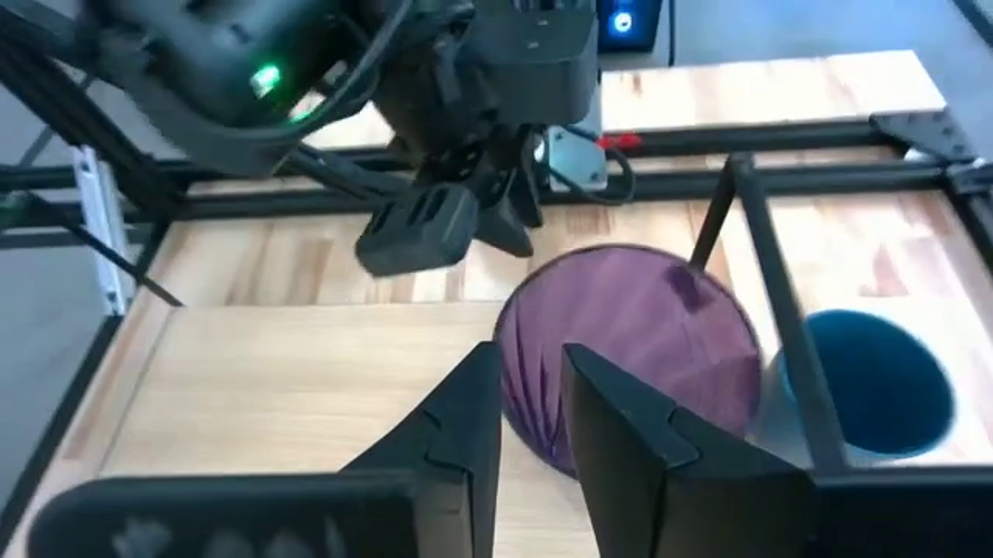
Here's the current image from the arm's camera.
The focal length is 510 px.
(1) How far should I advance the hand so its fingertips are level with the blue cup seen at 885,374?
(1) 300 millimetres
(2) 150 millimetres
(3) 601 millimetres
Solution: (2)
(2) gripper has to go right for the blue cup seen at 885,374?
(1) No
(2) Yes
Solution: (2)
